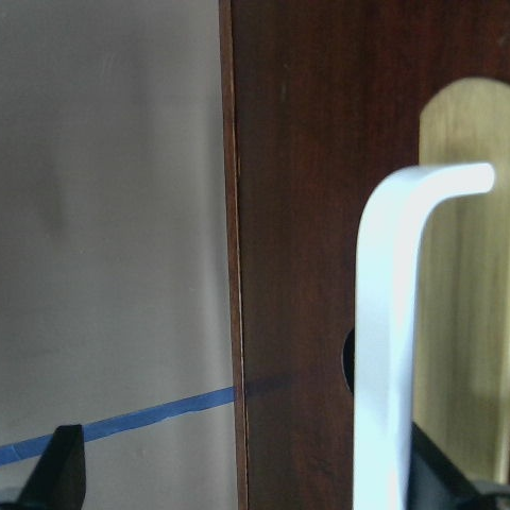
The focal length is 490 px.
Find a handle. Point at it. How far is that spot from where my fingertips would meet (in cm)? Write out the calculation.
Where the fingertips would meet: at (230, 433), depth ≈ 16.0 cm
Handle: at (397, 209), depth ≈ 12.2 cm
Forward = object depth − fingertip depth = 12.2 − 16.0 = -3.8 cm
Right of the fingertips ≈ 3.8 cm
Down from the fingertips ≈ -6.9 cm
Straight-line distance = √(forward² + right² + down²) = √((-3.8)² + 3.8² + (-6.9)²) = 8.7 cm
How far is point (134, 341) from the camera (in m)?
0.27
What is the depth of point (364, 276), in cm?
12.9
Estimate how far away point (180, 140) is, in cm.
25.9
